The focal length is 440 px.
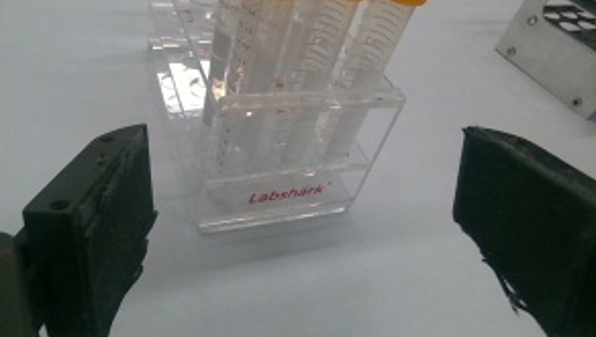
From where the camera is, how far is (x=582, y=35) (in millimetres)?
359

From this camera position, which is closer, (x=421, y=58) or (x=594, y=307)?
(x=594, y=307)

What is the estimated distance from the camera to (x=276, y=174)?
0.19 meters

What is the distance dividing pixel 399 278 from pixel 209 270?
0.283 ft

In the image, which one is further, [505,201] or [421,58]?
[421,58]

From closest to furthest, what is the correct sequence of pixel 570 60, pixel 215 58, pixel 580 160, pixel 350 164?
pixel 215 58 → pixel 350 164 → pixel 580 160 → pixel 570 60

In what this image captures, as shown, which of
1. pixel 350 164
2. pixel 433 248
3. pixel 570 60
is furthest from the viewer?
pixel 570 60

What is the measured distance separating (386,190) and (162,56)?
166 mm

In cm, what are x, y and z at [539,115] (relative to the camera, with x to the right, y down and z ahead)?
(18.1, -4.0, 34.8)

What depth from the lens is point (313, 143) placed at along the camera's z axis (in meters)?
0.19

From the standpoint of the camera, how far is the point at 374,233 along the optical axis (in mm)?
224

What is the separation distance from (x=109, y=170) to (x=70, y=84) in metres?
0.20

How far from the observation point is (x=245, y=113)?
0.16 metres

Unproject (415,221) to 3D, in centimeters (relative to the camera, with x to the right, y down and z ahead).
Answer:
(6.0, 2.7, 23.6)

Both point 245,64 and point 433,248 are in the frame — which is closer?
point 245,64

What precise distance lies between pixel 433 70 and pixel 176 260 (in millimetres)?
263

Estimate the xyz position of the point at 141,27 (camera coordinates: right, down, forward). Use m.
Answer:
(-0.112, -0.101, 0.305)

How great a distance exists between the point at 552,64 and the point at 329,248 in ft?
0.91

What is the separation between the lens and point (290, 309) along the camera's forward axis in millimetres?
184

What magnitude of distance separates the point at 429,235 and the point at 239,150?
115mm

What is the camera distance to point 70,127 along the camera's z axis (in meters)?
0.22

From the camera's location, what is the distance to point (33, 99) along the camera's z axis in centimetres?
23.0

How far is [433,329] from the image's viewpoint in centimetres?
19.5
